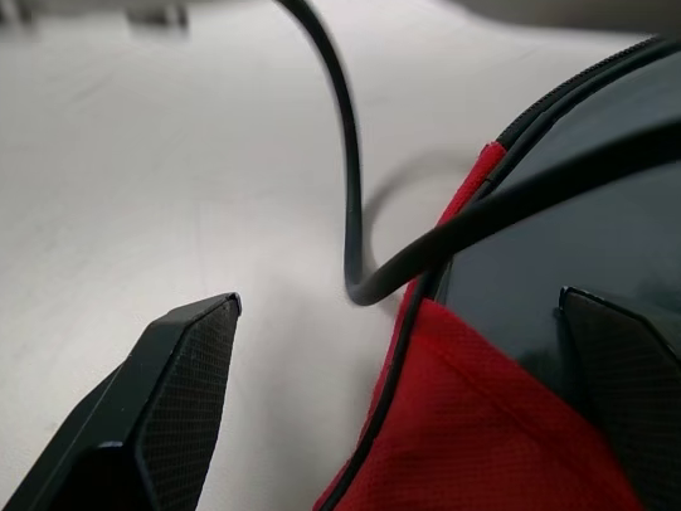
camera to the red panel seen at (x=494, y=465) distance pls
A rough figure will do. Tell me briefly.
Depth: 9 centimeters.
Say the depth of the surface at (x=144, y=335). A rough figure will do. Tell me briefly.
The camera is 8 centimeters from the surface at (x=144, y=335).
Straight-line distance, the red panel seen at (x=494, y=465) to the surface at (x=414, y=256)? A rough figure will do. Tell me briefly.
I'd say 4 centimeters.
Let me know the depth of the surface at (x=414, y=256). A rough figure will do. Tell me briefly.
9 centimeters or so.
Give the range difference of the surface at (x=574, y=105) relative to the surface at (x=511, y=366). A rough figure will do. Tell me briefly.
4 centimeters more distance.
Distance, the surface at (x=394, y=506) to the surface at (x=574, y=105)? A rough figure will do. Tell me briefly.
roughly 11 centimeters
What's the range from the camera to the surface at (x=548, y=350)? A rough figure will do. Tell me briefly.
Maybe 10 centimeters.
Tell me the distance from the viewpoint to the surface at (x=188, y=467). A rough figure will do. Tell me briefly.
Roughly 7 centimeters.
